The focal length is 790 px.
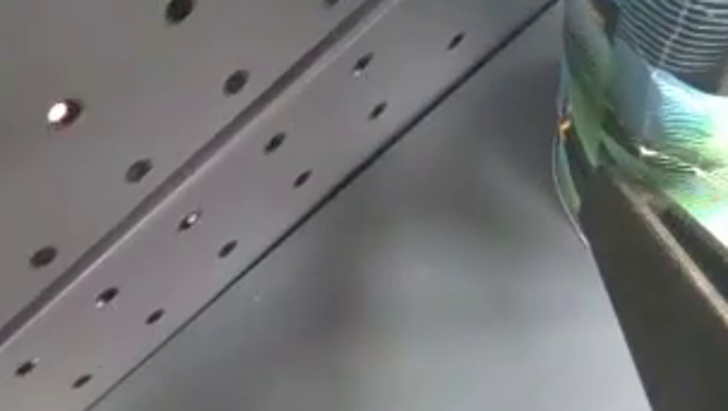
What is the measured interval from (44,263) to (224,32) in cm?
5.6

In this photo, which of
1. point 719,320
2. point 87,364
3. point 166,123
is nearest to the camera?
point 719,320

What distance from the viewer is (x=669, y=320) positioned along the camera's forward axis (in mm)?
114

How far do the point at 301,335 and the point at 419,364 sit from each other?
0.029 m

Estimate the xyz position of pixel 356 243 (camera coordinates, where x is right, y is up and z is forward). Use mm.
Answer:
(-2, -10, 202)

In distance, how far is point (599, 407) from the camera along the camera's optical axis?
18.2 cm

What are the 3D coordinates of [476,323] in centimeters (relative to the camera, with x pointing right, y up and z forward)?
(2.6, -2.8, 19.2)

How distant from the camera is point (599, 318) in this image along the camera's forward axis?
0.189 m

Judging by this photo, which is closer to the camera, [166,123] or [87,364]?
[166,123]

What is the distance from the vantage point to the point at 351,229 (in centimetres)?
20.3

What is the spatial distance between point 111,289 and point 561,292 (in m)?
0.103

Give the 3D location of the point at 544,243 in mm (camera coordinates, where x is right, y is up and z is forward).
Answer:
(41, -9, 195)

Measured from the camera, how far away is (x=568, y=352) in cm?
18.7

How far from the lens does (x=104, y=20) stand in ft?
0.373

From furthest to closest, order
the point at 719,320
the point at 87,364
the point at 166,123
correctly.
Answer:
the point at 87,364
the point at 166,123
the point at 719,320

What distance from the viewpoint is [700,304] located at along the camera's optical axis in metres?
0.106

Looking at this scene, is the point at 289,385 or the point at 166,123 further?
the point at 289,385

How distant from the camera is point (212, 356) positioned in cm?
19.7

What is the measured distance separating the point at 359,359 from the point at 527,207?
5.4cm

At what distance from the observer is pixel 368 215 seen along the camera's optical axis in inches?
8.03

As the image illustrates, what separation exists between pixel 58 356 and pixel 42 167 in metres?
0.062

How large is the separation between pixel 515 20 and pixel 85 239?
121mm
